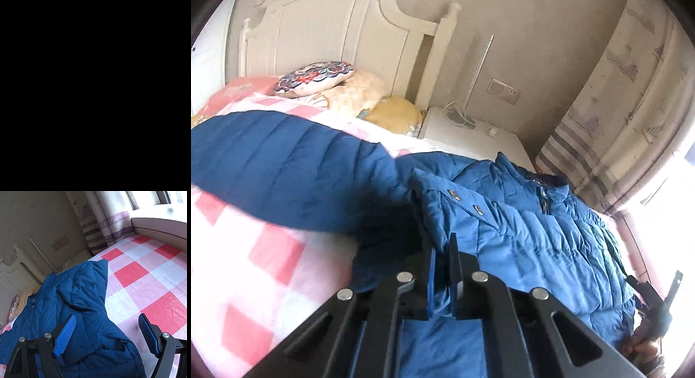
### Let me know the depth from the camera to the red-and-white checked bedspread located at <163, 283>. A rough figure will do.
130 mm

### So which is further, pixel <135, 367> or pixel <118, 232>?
pixel <118, 232>

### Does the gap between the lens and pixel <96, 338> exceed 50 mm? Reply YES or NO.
YES

